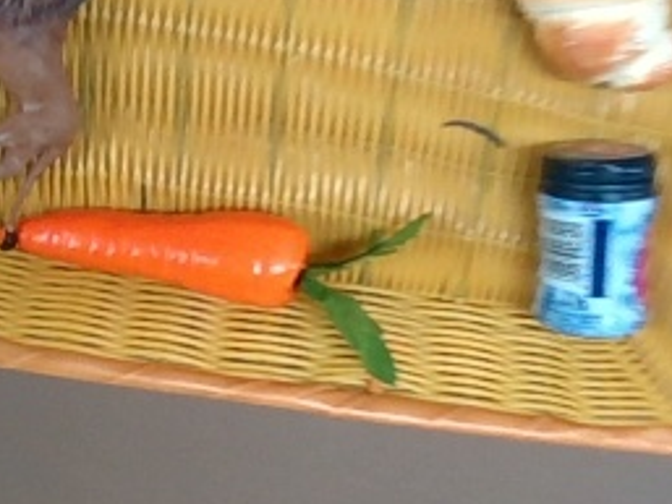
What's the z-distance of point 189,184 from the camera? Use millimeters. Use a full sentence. Point 189,184 sits 463 mm from the camera.
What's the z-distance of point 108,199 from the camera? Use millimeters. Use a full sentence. Point 108,199 sits 461 mm from the camera.
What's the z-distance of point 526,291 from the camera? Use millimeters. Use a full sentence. Point 526,291 sits 490 mm from the camera.
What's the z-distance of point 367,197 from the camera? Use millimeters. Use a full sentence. Point 367,197 sits 470 mm from the camera.
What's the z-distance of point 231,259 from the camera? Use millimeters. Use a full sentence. Point 231,259 sits 440 mm from the camera.
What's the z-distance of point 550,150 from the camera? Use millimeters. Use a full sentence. Point 550,150 sits 461 mm from the camera.
